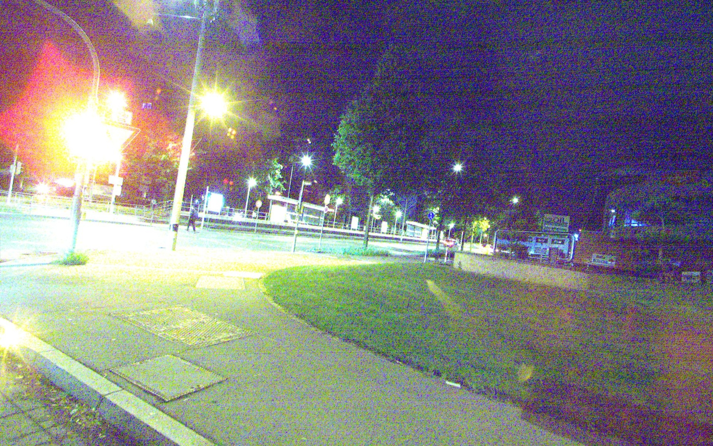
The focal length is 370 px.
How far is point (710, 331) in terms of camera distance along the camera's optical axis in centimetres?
548

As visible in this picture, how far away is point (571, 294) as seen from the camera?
255 inches

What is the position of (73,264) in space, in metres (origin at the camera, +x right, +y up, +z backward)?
(-6.44, -0.69, -8.30)

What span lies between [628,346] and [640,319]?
4.33 ft

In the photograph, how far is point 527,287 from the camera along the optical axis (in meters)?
6.70

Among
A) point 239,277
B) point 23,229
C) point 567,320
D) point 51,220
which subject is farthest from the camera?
point 51,220

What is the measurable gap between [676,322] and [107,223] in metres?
25.3

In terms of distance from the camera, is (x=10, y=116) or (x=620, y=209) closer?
(x=10, y=116)

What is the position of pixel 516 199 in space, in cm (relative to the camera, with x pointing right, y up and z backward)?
(2518, 517, -5812)

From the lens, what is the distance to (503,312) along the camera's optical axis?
5727 mm

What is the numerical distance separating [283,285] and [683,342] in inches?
263

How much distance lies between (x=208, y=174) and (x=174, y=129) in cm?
2550

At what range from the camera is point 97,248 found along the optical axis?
1231 centimetres

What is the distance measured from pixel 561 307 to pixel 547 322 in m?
0.71

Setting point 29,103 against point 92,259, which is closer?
point 92,259

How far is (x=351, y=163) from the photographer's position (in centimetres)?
2596

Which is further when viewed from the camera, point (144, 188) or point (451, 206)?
point (144, 188)

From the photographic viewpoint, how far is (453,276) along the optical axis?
7.40 m

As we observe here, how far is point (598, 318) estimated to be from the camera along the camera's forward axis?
18.3ft

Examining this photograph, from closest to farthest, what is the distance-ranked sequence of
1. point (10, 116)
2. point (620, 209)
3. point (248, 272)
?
point (248, 272)
point (10, 116)
point (620, 209)

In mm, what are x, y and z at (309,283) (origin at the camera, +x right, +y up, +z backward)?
(-1046, -1043, -7819)

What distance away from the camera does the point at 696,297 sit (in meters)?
8.44

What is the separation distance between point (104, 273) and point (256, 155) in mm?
50114
